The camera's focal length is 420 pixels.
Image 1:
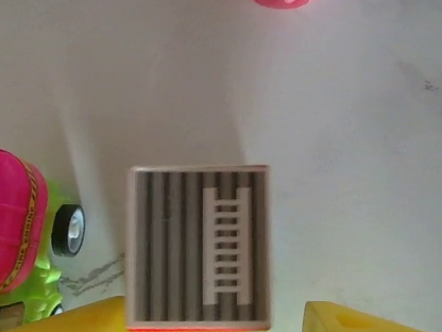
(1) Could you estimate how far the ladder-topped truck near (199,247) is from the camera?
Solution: The ladder-topped truck near (199,247) sits about 76 mm away.
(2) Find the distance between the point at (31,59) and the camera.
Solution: About 113 mm from the camera.
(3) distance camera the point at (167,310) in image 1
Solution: 75 mm from the camera.
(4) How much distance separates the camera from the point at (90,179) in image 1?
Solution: Somewhere near 111 mm.
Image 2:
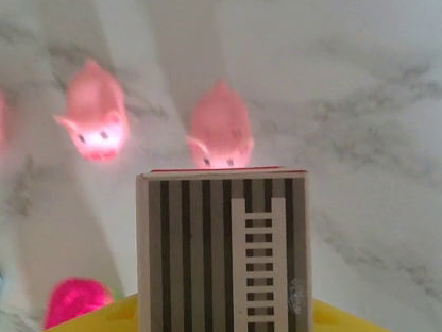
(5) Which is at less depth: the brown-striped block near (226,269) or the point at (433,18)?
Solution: That's the brown-striped block near (226,269).
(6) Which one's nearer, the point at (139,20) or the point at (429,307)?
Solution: The point at (429,307), by the look of it.
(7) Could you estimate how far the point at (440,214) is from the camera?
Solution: About 213 mm from the camera.
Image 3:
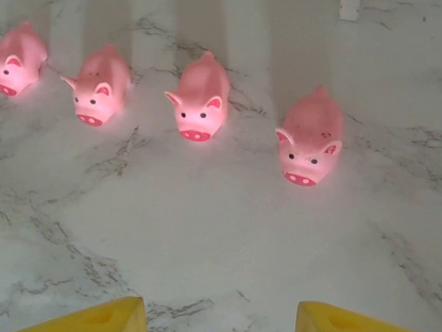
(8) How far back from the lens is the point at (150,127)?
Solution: It's 257 mm away.
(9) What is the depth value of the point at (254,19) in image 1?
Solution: 116 mm or so.
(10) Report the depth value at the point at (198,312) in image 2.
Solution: Approximately 63 mm.
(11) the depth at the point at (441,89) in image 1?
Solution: 116 mm.
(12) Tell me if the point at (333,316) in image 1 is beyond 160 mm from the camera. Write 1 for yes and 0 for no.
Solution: 0
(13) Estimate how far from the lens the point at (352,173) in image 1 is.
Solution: The depth is 113 mm.
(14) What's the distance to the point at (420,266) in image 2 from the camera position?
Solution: Its depth is about 206 mm.
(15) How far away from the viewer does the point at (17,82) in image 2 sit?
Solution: Looks like 242 mm.
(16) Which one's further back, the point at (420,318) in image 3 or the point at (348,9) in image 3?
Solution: The more distant is the point at (348,9) in image 3.
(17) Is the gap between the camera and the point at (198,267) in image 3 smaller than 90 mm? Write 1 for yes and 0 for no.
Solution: 0
